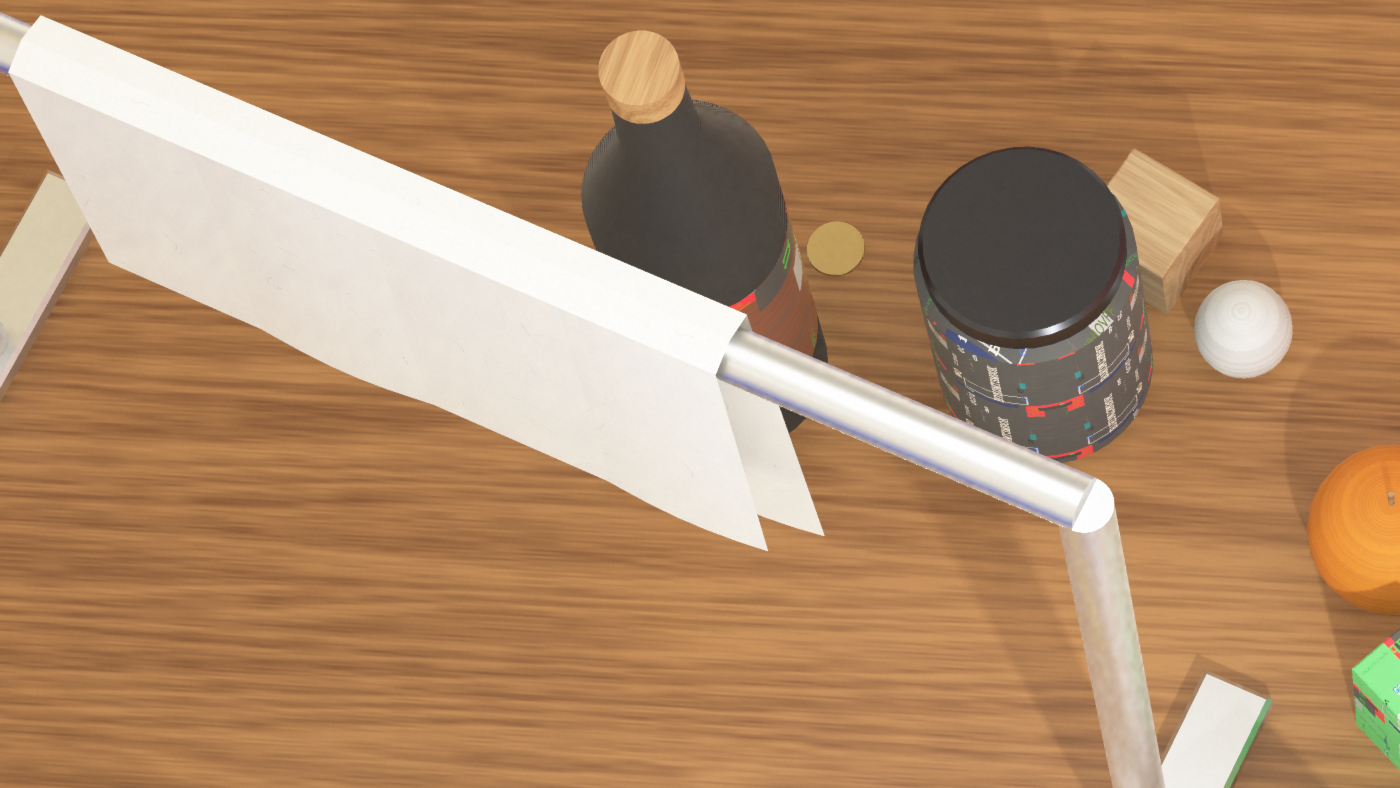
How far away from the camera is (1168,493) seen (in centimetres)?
244.5

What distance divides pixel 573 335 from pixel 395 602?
43.3 cm

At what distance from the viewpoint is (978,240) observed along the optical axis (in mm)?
2344

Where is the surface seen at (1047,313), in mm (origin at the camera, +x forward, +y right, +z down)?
(2330, 134, -31)

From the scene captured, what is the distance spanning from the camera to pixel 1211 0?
2.521m

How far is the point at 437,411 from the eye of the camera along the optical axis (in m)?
2.498

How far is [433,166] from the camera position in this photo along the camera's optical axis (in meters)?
2.538

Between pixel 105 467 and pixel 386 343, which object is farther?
pixel 105 467

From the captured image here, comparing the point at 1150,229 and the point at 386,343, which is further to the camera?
the point at 1150,229

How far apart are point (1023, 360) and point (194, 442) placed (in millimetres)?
375

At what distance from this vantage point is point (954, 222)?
2348 millimetres

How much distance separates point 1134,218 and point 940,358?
4.33 inches

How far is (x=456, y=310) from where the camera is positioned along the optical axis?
209.6cm

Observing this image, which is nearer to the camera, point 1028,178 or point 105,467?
point 1028,178

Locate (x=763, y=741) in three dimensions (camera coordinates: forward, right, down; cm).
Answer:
(242.8, 2.6, 14.0)

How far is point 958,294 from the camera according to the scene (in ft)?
7.668

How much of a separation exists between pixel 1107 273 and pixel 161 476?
1.396 feet
